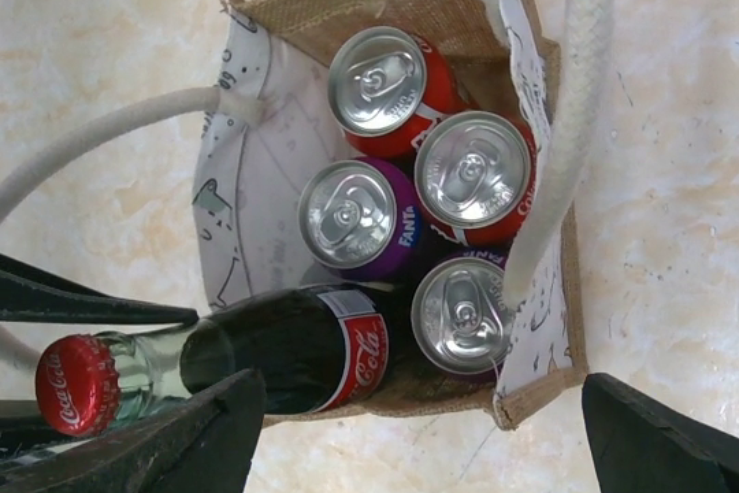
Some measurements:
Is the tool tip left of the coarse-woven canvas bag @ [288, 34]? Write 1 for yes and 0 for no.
0
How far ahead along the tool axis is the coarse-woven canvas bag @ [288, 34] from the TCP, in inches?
7.8 inches
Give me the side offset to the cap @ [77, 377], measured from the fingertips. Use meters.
left: 0.093 meters
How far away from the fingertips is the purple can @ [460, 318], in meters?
0.103 meters
